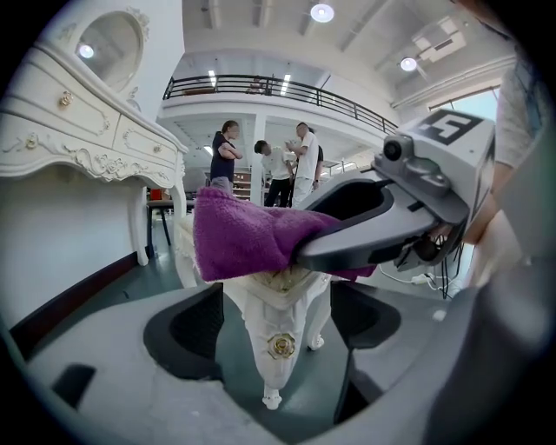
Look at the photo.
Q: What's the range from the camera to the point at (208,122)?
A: Approximately 2808 mm
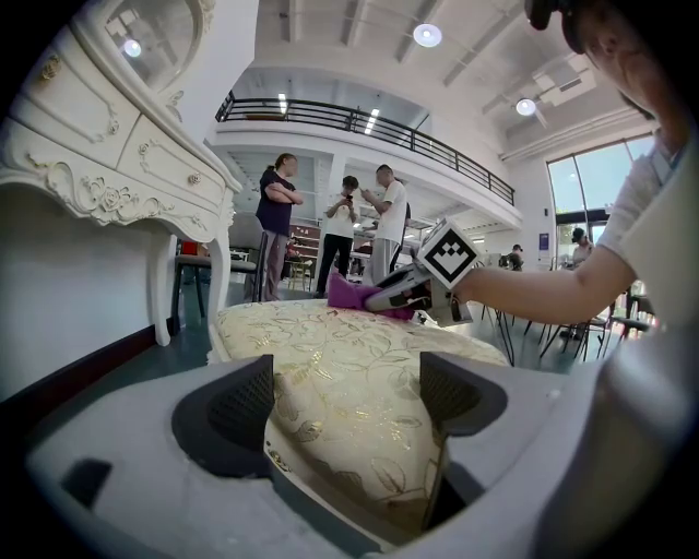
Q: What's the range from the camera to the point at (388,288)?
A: Approximately 268 mm
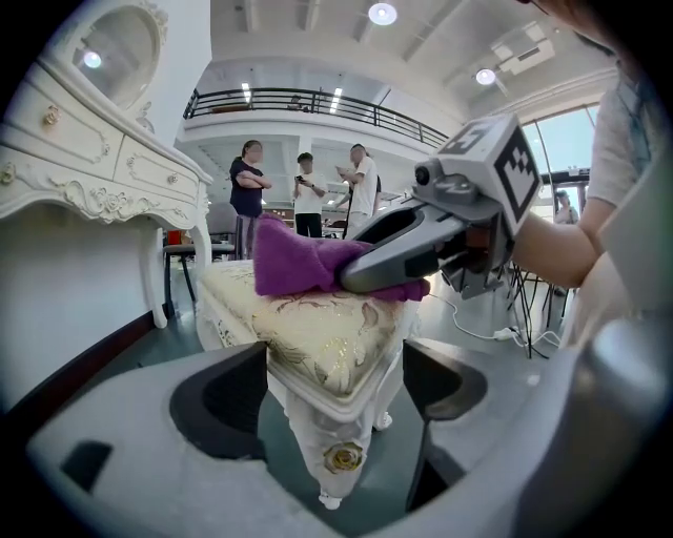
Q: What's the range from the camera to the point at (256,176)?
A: Approximately 1299 mm
